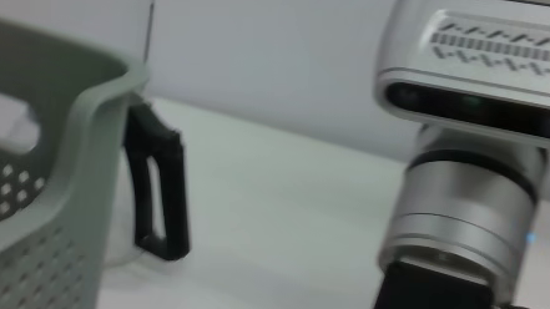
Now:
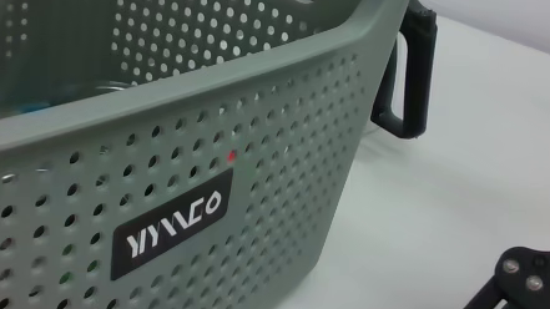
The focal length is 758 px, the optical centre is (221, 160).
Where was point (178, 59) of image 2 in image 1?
out of view
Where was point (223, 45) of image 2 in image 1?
out of view
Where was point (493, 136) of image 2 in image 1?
[261, 237]
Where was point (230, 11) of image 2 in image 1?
out of view
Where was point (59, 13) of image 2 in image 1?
out of view
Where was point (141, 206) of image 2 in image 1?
out of view
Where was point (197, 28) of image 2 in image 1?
out of view
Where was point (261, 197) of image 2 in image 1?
out of view
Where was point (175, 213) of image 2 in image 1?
out of view
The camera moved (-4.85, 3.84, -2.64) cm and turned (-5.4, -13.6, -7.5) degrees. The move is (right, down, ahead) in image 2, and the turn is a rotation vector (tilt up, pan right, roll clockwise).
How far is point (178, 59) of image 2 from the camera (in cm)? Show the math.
Same point in image 1: out of view, so can't triangulate
Depth ≈ 47.1 cm
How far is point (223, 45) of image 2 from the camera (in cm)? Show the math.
Same point in image 1: out of view, so can't triangulate
Depth ≈ 44.9 cm
